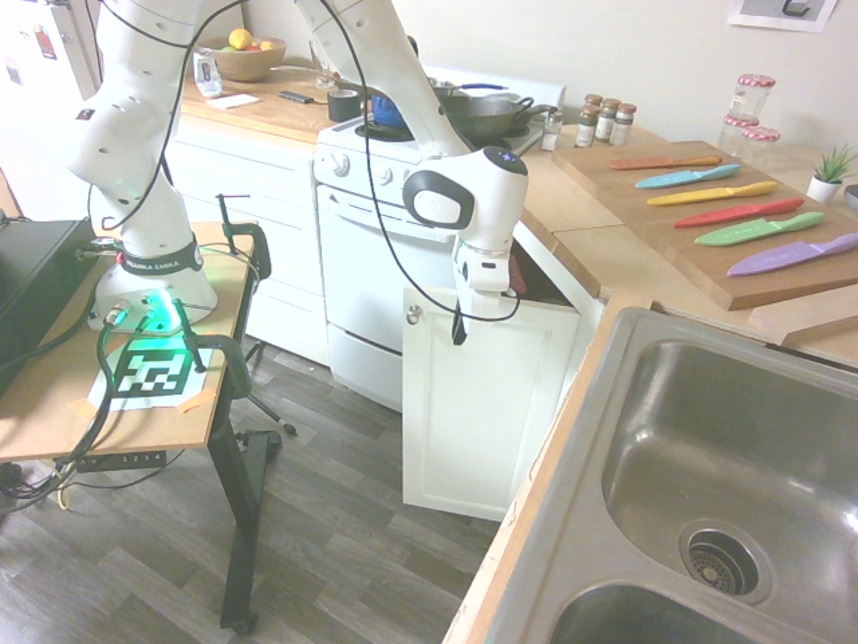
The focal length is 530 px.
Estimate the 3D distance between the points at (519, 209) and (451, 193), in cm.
10.4
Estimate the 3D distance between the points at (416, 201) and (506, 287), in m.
0.181
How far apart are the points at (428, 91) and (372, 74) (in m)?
0.123
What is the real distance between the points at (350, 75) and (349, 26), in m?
0.064
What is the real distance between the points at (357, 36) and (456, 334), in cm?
48.7
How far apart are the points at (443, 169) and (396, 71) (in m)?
0.141
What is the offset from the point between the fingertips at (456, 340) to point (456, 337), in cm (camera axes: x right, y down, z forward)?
-0.1, -0.5, -2.0
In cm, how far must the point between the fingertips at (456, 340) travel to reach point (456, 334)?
2.8
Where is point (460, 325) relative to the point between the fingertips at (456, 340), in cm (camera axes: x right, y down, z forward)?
0.5, -2.7, -4.5
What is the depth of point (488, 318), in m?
0.796
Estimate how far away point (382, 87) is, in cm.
74.5
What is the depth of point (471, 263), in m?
0.781
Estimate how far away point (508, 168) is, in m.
0.715
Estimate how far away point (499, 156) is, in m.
0.725
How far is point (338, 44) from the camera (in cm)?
64.8
